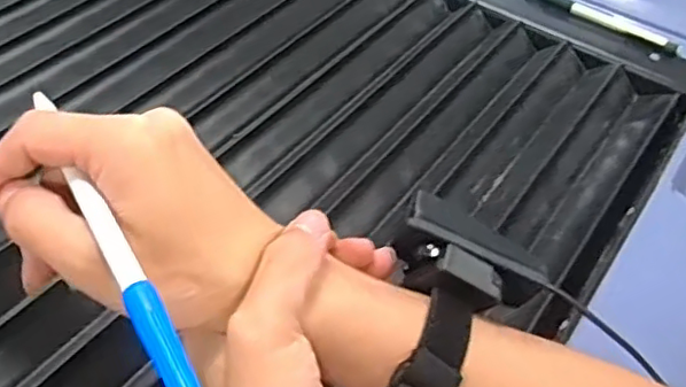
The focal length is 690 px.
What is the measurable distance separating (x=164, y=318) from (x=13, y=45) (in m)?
0.41

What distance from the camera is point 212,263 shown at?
27.0 centimetres

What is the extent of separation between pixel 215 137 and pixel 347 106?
4.19 inches

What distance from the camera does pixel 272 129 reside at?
513 millimetres

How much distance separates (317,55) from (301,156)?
0.12 metres

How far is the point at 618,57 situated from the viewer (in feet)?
1.85

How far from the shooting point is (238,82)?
54.2cm

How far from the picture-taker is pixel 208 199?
0.27 meters

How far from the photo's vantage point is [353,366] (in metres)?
0.29

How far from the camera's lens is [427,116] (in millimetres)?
519

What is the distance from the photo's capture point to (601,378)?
308mm

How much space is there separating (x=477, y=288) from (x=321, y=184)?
190mm

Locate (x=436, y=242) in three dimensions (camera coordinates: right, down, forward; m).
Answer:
(0.042, 0.021, 0.318)

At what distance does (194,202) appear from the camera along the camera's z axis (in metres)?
0.27

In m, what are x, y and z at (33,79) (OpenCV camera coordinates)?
(-0.234, -0.087, 0.514)

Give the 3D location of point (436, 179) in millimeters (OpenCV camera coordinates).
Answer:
(66, -11, 489)
